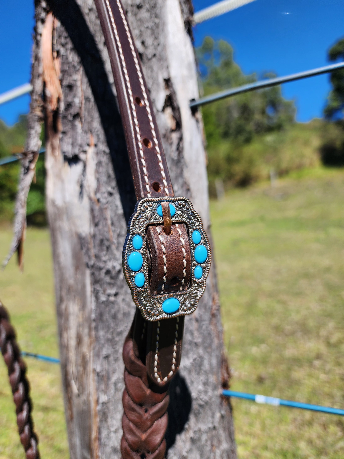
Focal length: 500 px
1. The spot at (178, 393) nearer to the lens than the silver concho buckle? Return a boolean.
false
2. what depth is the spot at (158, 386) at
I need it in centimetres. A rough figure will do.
25 centimetres
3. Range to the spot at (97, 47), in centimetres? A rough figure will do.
30 centimetres
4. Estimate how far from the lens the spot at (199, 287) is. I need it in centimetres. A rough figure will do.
23 centimetres
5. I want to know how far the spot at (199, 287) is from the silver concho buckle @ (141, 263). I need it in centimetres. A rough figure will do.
3 centimetres
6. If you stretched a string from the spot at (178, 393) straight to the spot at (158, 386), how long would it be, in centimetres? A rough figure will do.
8 centimetres
